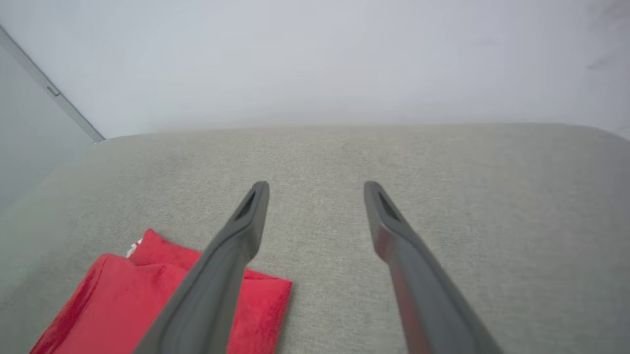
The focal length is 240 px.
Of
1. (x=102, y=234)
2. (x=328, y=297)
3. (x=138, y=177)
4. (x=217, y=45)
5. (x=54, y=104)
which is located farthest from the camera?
(x=54, y=104)

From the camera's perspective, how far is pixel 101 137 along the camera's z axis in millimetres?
907

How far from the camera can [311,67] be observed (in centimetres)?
52.8

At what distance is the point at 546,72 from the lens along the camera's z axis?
429 mm

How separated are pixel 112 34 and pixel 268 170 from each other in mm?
596

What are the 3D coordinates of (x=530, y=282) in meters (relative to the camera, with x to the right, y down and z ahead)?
(0.184, 0.093, 0.195)

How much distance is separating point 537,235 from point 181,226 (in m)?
0.393

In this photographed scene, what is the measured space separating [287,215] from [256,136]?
0.216 meters

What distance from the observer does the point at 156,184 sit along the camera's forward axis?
0.387 metres

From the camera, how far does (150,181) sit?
397mm

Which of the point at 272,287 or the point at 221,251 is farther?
the point at 272,287

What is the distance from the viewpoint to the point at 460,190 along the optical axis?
0.274 metres

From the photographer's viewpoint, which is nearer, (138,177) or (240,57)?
(138,177)

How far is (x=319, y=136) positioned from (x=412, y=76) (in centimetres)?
25.3

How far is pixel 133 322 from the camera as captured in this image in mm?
205

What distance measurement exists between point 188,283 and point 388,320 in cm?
18.7

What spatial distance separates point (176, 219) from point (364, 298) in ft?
0.843

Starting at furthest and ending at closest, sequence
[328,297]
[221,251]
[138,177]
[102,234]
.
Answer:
[138,177], [102,234], [328,297], [221,251]

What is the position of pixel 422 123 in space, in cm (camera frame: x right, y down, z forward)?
(25.5, -11.9, 56.1)

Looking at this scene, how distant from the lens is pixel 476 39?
0.423 metres

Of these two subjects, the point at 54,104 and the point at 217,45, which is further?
the point at 54,104

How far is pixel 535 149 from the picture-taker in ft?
1.004

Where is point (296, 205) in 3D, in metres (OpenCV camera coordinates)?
(-0.021, 0.039, 0.296)
